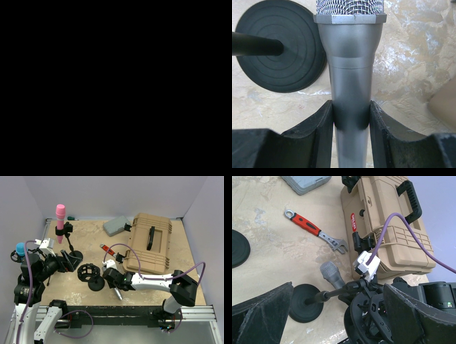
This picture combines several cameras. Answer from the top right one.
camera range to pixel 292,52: 7.2 inches.
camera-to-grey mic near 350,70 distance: 4.1 inches.
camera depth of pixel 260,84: 7.7 inches.
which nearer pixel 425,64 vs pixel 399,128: Pixel 399,128.
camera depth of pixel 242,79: 8.1 inches.
